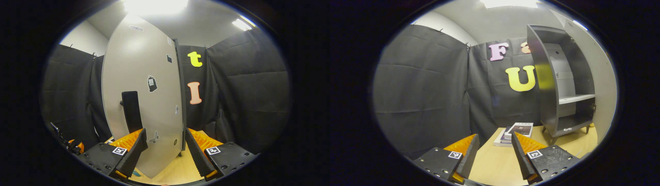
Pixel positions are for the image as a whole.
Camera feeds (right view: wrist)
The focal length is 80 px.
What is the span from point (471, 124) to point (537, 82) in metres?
0.951

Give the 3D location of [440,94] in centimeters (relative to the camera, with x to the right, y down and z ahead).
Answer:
(-50.0, 0.1, 66.1)

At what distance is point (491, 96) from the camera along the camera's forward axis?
0.937 meters

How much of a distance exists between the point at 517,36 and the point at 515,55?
1.734 meters

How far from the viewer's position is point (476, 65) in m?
1.029

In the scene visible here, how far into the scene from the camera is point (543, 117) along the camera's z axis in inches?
21.23

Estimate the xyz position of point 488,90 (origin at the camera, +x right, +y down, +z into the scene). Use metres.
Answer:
(-0.063, -0.056, 0.948)

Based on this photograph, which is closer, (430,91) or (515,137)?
(515,137)

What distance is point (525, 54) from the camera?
0.866m

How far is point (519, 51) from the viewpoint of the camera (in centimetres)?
89.7

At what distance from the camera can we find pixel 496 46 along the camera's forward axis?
0.989 metres

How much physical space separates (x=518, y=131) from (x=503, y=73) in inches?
27.95

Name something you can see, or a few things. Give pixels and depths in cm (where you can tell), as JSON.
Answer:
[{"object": "wooden table", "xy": [494, 168]}, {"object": "white shelf", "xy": [576, 99]}, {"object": "dark grey cabinet", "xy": [549, 85], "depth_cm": 39.4}, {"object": "door", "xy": [602, 77]}]

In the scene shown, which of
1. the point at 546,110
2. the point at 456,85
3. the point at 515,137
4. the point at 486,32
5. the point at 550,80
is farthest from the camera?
the point at 486,32

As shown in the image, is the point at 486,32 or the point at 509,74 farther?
the point at 486,32

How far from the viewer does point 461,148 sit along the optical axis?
0.083m

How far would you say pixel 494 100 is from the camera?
92.2 centimetres

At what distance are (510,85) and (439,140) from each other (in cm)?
96.3
